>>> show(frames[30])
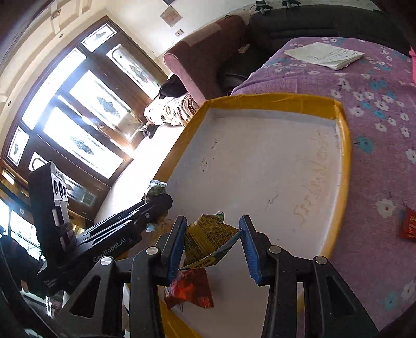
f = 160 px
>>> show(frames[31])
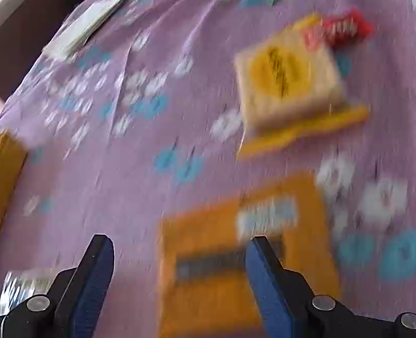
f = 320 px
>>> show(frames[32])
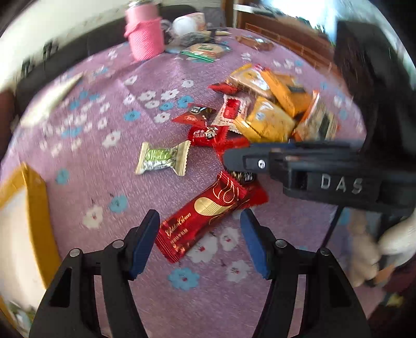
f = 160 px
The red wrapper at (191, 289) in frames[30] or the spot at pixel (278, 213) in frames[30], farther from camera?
The spot at pixel (278, 213) in frames[30]
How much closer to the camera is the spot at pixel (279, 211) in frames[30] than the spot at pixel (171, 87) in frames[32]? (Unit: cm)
7.0 cm
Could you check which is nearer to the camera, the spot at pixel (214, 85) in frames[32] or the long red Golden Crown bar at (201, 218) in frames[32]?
The long red Golden Crown bar at (201, 218) in frames[32]
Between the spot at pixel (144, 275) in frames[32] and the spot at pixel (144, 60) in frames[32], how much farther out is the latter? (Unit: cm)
Around 17.6 cm
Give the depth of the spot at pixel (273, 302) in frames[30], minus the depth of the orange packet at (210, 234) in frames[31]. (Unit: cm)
-11.2 cm
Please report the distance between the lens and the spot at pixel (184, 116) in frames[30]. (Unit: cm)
Around 164.0 cm
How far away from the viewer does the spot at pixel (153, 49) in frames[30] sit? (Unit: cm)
Around 208.9 cm
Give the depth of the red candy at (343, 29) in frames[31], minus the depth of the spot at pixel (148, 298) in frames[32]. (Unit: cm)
9.3 cm
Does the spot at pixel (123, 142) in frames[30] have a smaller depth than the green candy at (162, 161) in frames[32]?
No
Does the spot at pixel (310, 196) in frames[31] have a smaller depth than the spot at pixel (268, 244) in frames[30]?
No
